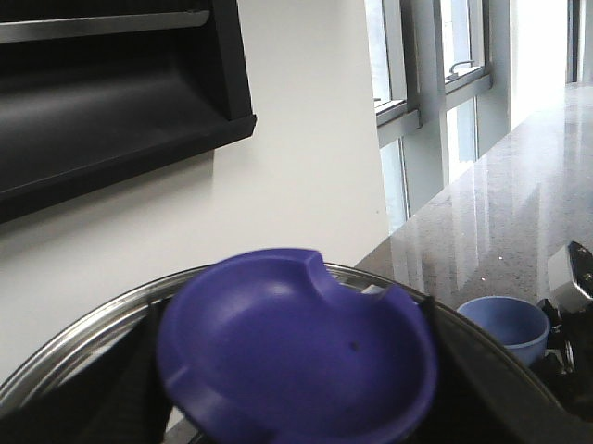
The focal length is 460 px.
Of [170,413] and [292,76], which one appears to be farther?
[292,76]

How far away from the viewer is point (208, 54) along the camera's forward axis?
17.82 inches

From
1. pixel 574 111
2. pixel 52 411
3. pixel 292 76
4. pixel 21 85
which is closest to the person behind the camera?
pixel 52 411

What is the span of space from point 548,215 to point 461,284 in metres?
0.298

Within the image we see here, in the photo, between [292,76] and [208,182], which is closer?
[208,182]

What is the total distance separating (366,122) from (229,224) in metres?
0.348

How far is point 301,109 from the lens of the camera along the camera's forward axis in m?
0.653

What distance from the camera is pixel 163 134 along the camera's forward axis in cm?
42.5

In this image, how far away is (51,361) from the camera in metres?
0.154

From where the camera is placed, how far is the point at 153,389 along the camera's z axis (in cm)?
8.5

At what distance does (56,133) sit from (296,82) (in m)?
0.354

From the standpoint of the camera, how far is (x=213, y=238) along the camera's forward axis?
553mm

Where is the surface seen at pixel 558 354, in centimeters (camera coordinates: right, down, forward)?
(25.1, 14.5, 44.3)

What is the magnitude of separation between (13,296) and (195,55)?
0.275m

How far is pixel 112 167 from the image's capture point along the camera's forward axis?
373mm

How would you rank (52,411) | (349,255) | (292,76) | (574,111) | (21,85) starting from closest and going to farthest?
(52,411) → (21,85) → (292,76) → (349,255) → (574,111)

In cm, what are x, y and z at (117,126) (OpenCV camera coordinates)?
(-15.6, -6.7, 40.0)

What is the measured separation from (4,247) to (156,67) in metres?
0.209

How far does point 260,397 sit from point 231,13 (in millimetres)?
430

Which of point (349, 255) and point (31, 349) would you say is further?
point (349, 255)

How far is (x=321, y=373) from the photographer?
0.294ft

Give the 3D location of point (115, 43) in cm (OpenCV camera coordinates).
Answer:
(-16.3, -14.4, 41.4)

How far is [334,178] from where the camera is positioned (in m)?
0.739
